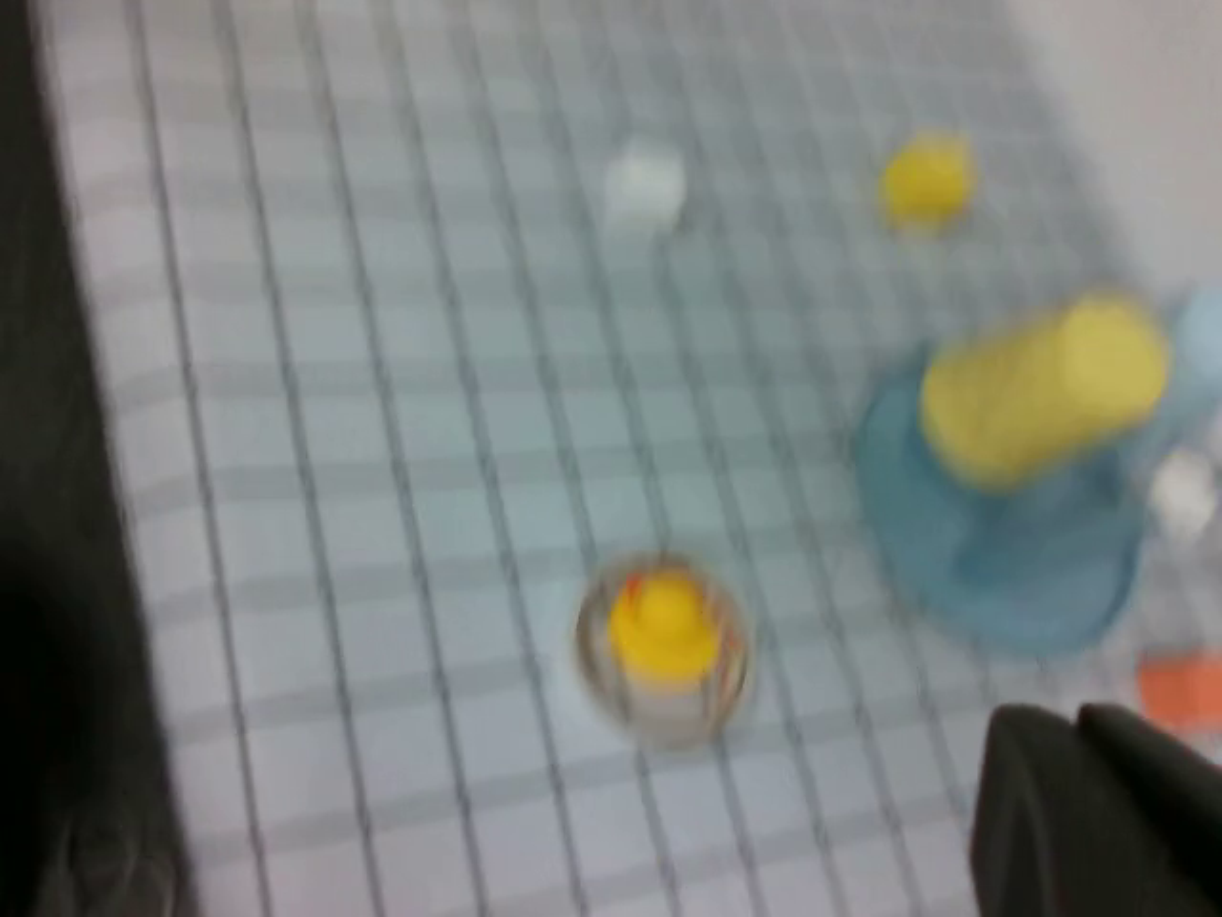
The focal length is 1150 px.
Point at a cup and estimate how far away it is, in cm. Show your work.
Location: (1041, 392)
Endpoints: (1022, 324), (1071, 454)
Size in pixels = sqrt((1071 - 1022)^2 + (454 - 324)^2) = 139 px
Real size: about 6.0 cm
Distance from the camera = focal length * real size / size in pixels = 1150 * 6.0 / 139 = 49.6 cm
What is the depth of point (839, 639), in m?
0.56
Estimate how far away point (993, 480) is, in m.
0.54
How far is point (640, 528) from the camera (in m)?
0.54
